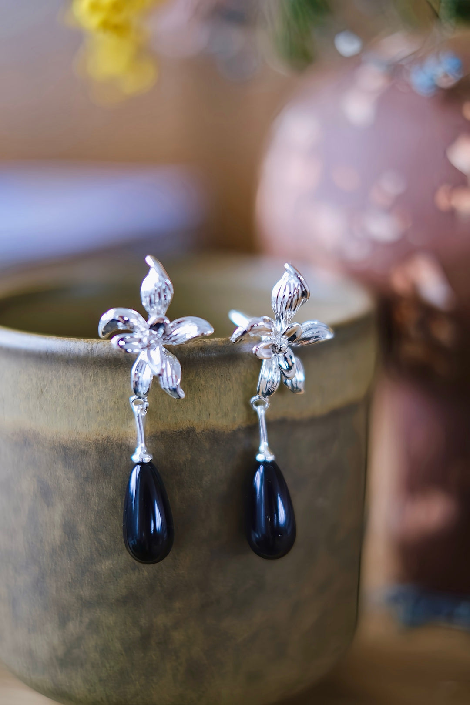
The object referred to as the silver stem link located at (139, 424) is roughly 0.4 in long.
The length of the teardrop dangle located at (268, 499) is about 1.1 in.
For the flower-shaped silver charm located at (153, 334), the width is 0.7 in.
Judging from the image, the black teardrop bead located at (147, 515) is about 0.7 in long.
